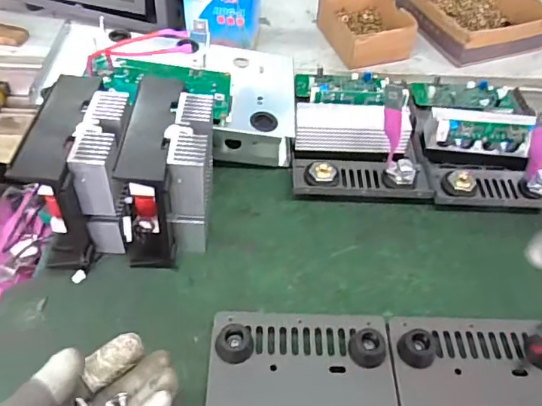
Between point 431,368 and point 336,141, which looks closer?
point 431,368

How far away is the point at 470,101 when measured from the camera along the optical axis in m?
0.635

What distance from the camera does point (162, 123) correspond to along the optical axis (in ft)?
1.408

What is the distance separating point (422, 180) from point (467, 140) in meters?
0.068

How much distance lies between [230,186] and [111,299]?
17.7 cm

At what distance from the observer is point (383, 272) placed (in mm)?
491

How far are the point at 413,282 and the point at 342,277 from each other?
69 mm

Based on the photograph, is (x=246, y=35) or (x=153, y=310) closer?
(x=153, y=310)

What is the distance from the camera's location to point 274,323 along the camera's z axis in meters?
0.430

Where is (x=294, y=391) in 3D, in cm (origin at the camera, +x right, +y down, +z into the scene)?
(1.9, 14.8, 39.4)

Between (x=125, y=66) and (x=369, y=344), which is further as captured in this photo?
(x=125, y=66)

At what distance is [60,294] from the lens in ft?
1.494

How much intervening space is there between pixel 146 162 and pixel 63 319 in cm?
16.1

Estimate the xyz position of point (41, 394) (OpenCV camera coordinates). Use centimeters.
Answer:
(-12.9, 10.7, 28.2)

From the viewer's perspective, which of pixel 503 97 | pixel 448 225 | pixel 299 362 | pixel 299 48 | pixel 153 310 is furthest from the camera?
pixel 299 48

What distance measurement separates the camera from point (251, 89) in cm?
56.8

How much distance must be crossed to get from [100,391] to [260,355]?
13.2cm

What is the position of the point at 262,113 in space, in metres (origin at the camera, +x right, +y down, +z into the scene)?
(-0.009, -0.097, 0.543)

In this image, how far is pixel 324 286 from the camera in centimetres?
47.6

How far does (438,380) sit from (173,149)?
11.38 inches

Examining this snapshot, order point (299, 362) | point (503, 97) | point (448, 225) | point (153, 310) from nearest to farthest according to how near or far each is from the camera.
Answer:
point (299, 362) → point (153, 310) → point (448, 225) → point (503, 97)

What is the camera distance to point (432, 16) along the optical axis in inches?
29.19

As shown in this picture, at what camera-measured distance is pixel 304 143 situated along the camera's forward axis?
1.868 ft
